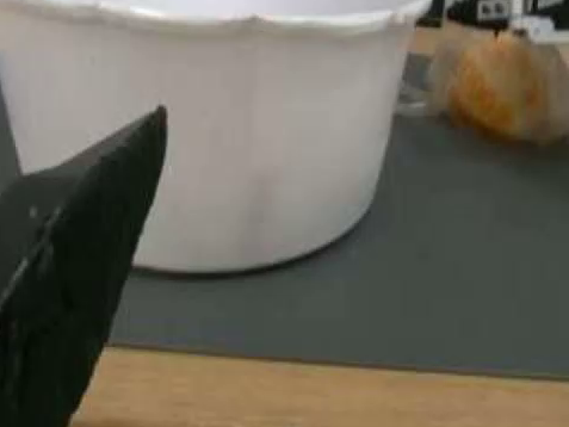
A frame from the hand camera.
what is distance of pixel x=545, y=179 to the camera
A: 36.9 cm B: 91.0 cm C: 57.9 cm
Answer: A
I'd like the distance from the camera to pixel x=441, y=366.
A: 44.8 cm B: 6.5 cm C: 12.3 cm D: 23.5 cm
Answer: D
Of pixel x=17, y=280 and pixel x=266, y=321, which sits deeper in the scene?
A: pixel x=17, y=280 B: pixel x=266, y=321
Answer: B
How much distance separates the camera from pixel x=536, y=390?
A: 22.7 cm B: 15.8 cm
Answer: A
